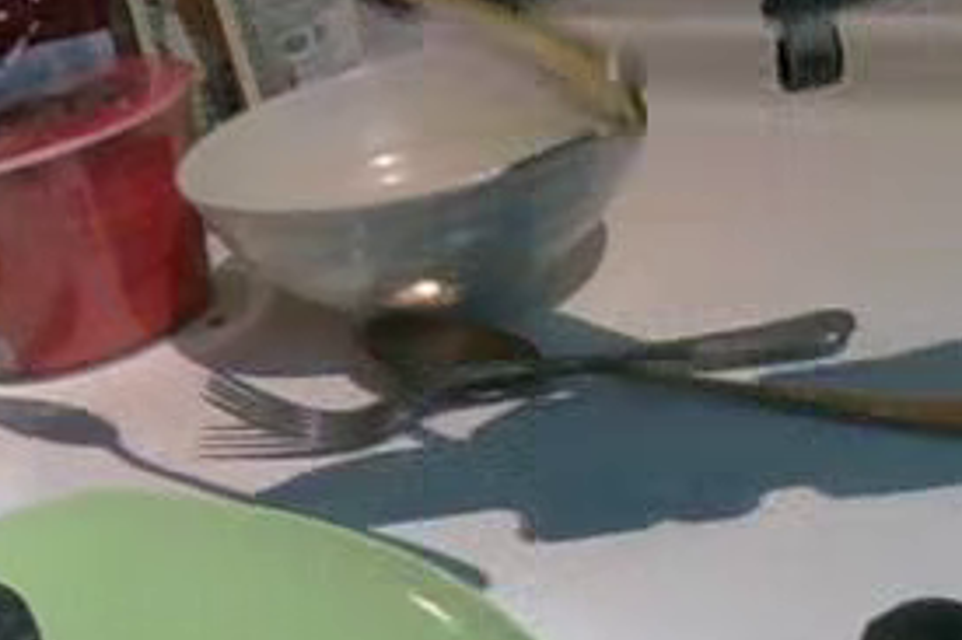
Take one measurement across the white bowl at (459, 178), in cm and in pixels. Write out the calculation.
Physical size ≈ 14.0 cm
Endpoints: (187, 192), (627, 170)
Size in the image = √((627 - 187)² + (192 - 170)²) = 441 px
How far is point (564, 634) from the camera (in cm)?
31.4
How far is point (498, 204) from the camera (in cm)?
40.0
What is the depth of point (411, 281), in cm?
42.2
